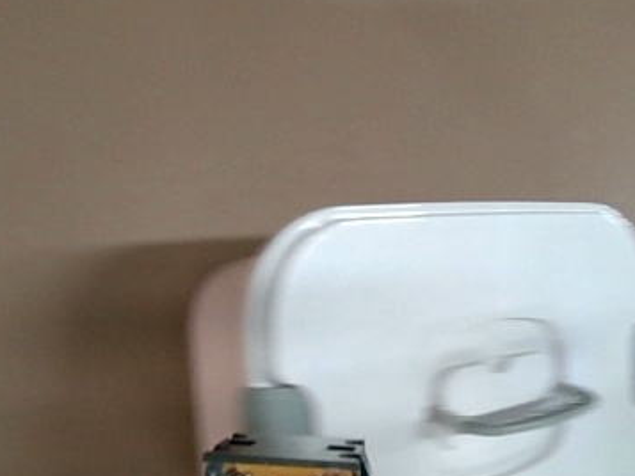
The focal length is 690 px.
greater camera distance (pixel (539, 190), pixel (532, 400)): pixel (539, 190)
pixel (144, 436) depth from viewpoint (meters): 0.447
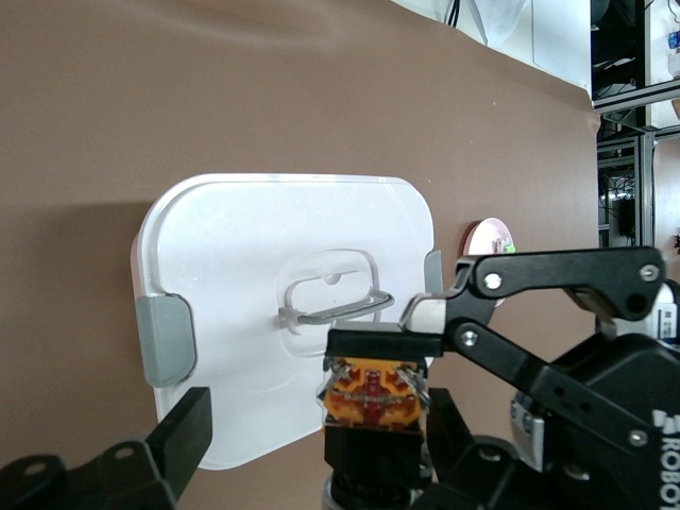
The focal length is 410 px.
greater camera distance (pixel (402, 70), pixel (524, 469)): pixel (402, 70)
pixel (31, 172) depth from viewpoint (meters): 0.363
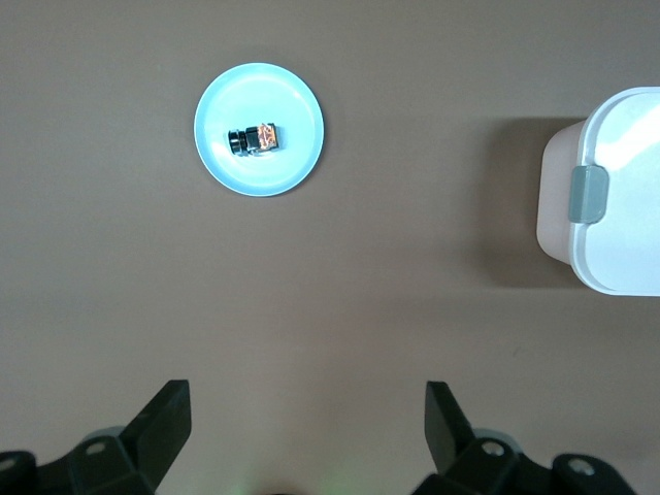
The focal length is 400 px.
greater camera distance (pixel (356, 479), pixel (564, 26)): pixel (356, 479)
pixel (218, 204) depth from viewpoint (meters): 0.604
